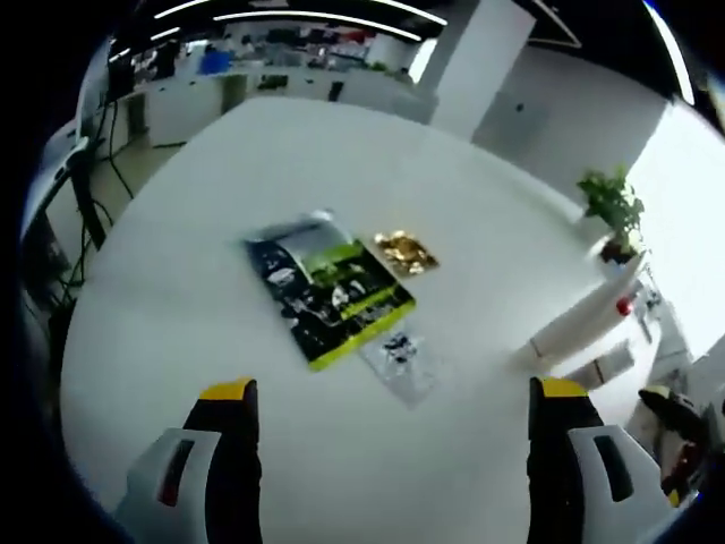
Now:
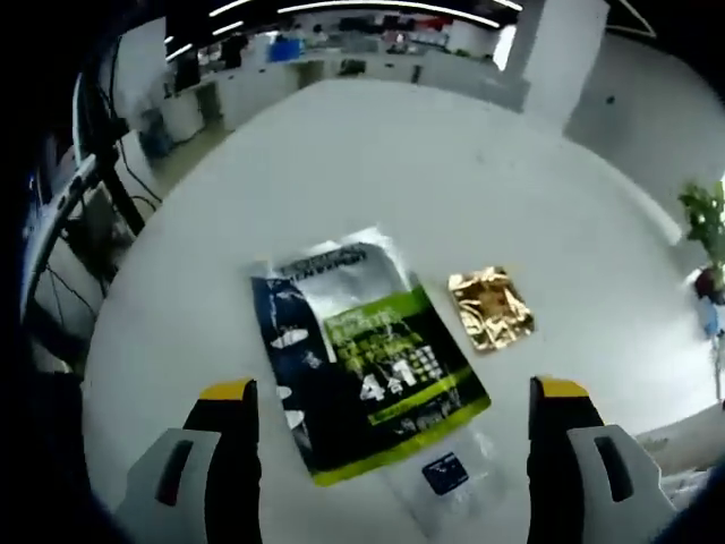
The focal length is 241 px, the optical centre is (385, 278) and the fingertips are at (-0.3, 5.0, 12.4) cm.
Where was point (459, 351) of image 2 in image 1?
[391, 275]
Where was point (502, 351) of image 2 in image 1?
[417, 276]
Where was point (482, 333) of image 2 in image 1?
[401, 266]
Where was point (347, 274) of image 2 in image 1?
[309, 235]
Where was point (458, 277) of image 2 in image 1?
[381, 236]
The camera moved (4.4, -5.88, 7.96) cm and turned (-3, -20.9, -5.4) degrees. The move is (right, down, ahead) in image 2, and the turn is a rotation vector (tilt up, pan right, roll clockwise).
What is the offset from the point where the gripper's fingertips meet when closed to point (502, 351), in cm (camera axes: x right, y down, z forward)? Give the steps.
Same point in image 1: (417, 276)
Lens distortion: too large to triangulate
Estimated depth ≈ 14.9 cm
Right of the camera ≈ 8.2 cm
Down from the camera ≈ 5.1 cm
From the fingertips = (right, down, depth) - fingertips = (8.2, 5.1, 14.9) - (-0.3, 5.0, 12.4) = (8.5, 0.1, 2.5) cm
Between the fingers? no
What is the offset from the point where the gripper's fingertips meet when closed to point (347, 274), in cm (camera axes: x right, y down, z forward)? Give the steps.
Same point in image 1: (309, 235)
Lens distortion: too large to triangulate
Estimated depth ≈ 17.0 cm
Right of the camera = (x - centre x) * depth / focal length = (347 - 385) * 17.0 / 241 = -2.7 cm
Down from the camera = (y - centre y) * depth / focal length = (274 - 278) * 17.0 / 241 = -0.3 cm
From the fingertips = (right, down, depth) - fingertips = (-2.7, -0.3, 17.0) - (-0.3, 5.0, 12.4) = (-2.4, -5.3, 4.6) cm
Between the fingers? no
